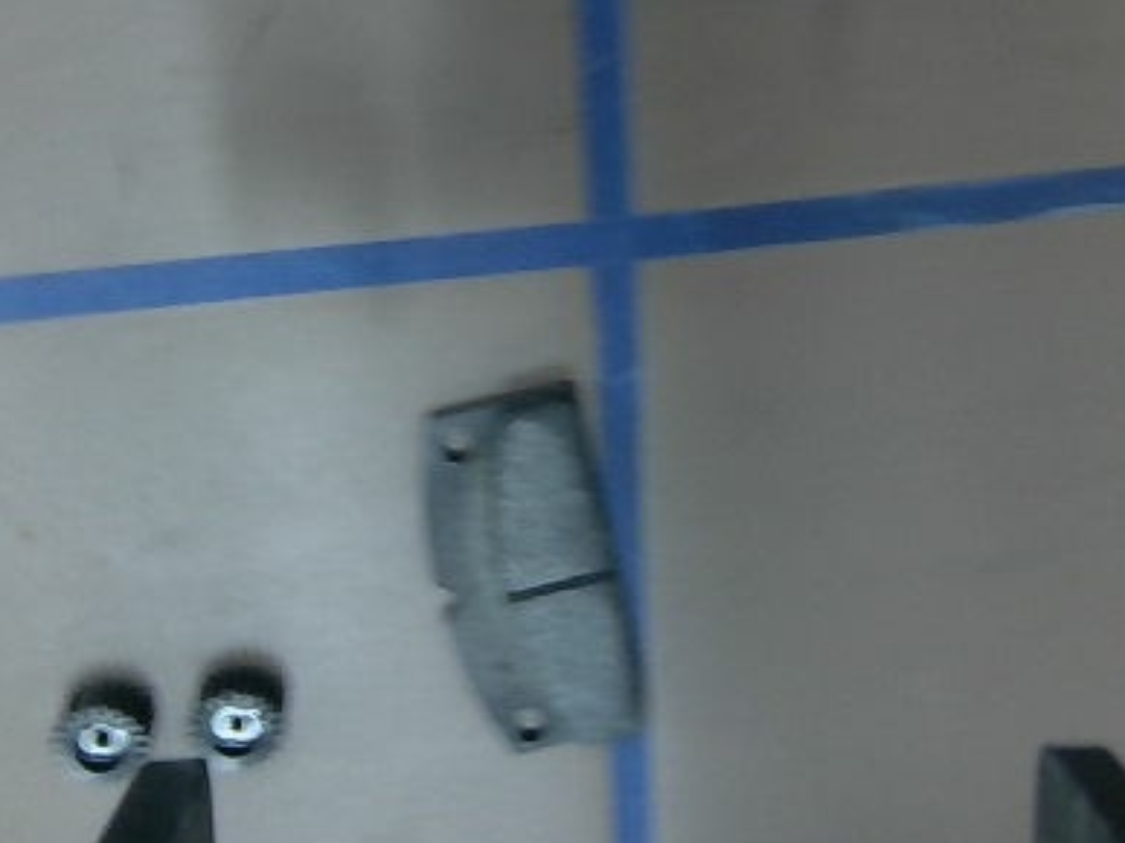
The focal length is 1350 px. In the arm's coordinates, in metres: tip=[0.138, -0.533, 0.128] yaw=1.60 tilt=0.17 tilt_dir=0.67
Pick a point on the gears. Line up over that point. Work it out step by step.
Gears: pixel (242, 716)
Going straight down, the gripper lands at: (507, 407)
Gap right in the image ≈ -0.063 m
Gap up in the image ≈ -0.074 m
Image right, in the arm's axes = (cos(yaw), sin(yaw)) = (cos(1.60), sin(1.60)) = (-0.029, 1.000)
Image up, in the arm's axes = (-sin(yaw), cos(yaw)) = (-1.000, -0.029)
Move = gap right * image right + gap up * image up = -0.063 * (-0.029, 1.000) + (-0.074) * (-1.000, -0.029) = (0.076, -0.061) m
Goal = tip + move = (0.138, -0.533) + (0.076, -0.061) = (0.214, -0.594) m
Length of the move = sqrt(0.076^2 + (-0.061)^2) = 0.097 m
Already lined up (within 0.02 m)? 0.097 >= 0.02, so no
